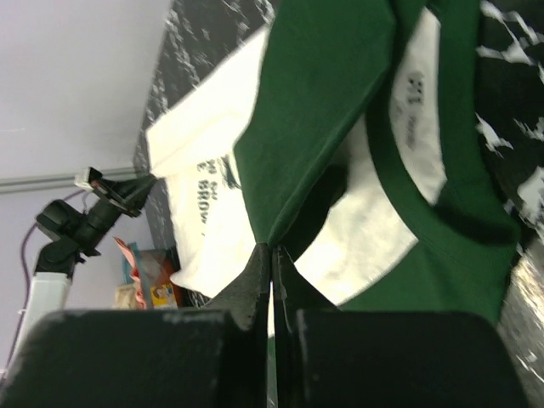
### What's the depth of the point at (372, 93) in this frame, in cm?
23.0cm

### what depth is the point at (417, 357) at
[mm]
31mm

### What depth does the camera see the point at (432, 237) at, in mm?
226mm

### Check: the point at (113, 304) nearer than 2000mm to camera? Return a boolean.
true

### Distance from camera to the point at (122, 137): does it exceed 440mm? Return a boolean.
true

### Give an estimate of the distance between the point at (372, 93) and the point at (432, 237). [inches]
4.2in

